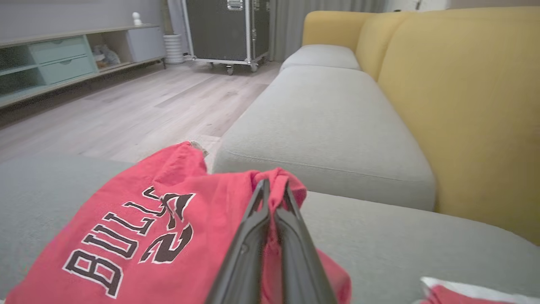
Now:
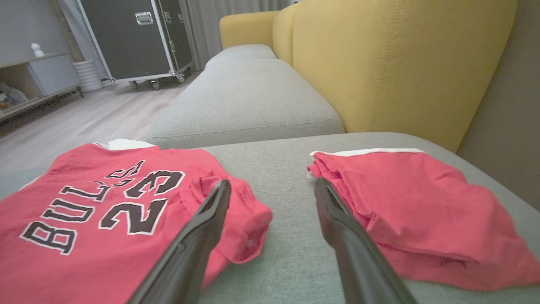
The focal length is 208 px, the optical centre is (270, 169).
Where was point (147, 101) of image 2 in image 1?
[219, 85]
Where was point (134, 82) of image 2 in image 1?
[211, 63]
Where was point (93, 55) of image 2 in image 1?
[182, 29]
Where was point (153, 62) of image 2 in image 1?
[233, 47]
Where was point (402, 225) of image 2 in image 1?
out of view
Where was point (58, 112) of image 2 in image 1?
[142, 79]
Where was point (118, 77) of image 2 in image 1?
[199, 57]
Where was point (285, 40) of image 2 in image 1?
[376, 52]
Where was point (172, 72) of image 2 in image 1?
[247, 61]
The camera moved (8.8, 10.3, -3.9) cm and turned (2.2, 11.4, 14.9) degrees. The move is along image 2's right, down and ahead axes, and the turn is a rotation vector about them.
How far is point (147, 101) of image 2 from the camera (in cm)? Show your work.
Same point in image 1: (219, 85)
Lens distortion: small
Corrected for the turn = (219, 85) rotated by (-2.2, -11.4, -14.9) degrees = (153, 110)
Disparity in y = 110 - 101 = 9 px, too small to triangulate
Depth by eye: about 200.6 cm
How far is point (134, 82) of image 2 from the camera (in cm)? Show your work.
Same point in image 1: (211, 63)
Lens distortion: small
Corrected for the turn = (211, 63) rotated by (-2.2, -11.4, -14.9) degrees = (138, 89)
Disparity in y = 89 - 82 = 7 px, too small to triangulate
Depth by eye: about 246.8 cm
